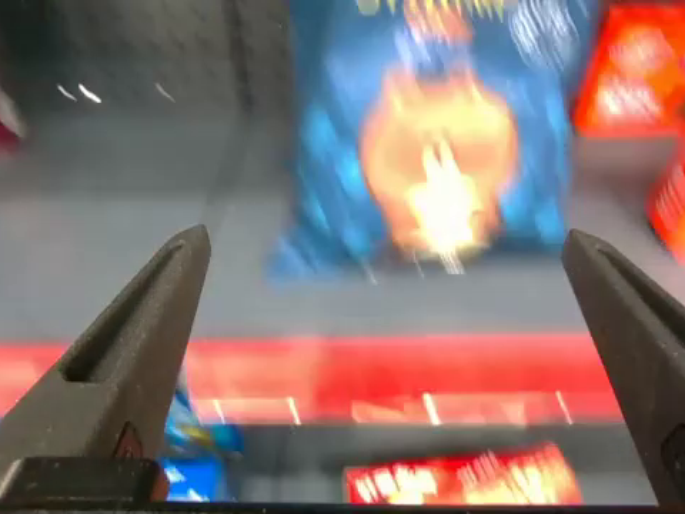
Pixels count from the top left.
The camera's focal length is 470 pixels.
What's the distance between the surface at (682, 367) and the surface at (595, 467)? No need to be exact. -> roughly 0.57 m
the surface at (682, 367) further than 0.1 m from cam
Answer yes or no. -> no
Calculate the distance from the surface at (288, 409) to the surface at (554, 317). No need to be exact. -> roughly 0.16 m
